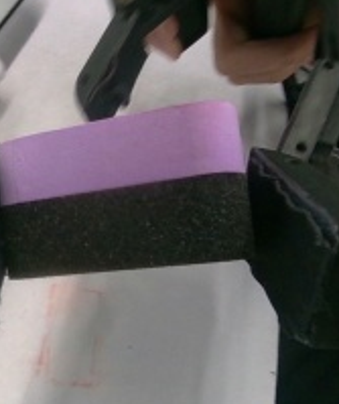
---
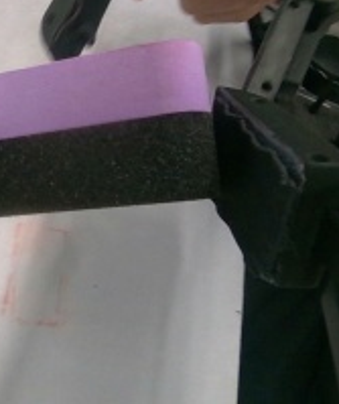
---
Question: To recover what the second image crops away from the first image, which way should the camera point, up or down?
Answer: up

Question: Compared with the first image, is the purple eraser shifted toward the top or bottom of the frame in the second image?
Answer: top

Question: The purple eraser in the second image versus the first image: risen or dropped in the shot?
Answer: risen

